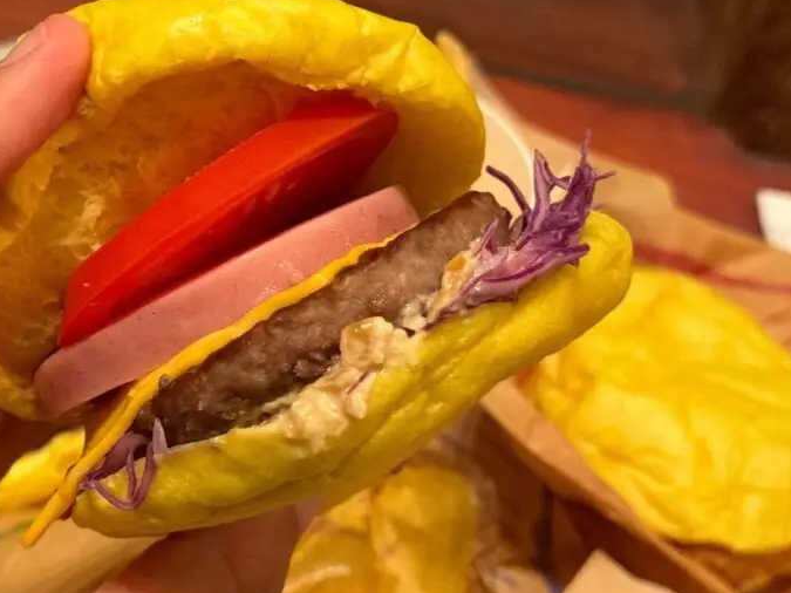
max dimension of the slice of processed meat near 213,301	0.065m
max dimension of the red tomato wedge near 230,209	0.061m
